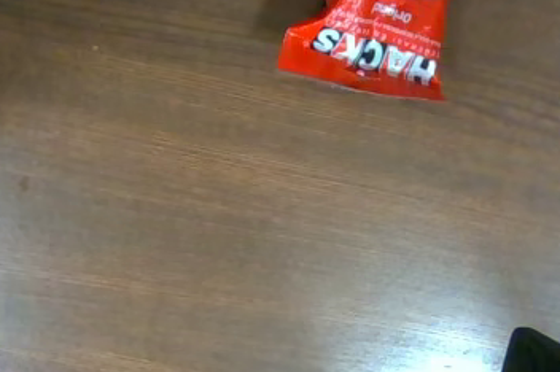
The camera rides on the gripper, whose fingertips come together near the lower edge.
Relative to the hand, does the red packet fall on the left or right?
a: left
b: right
b
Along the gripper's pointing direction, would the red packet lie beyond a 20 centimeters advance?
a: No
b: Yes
b
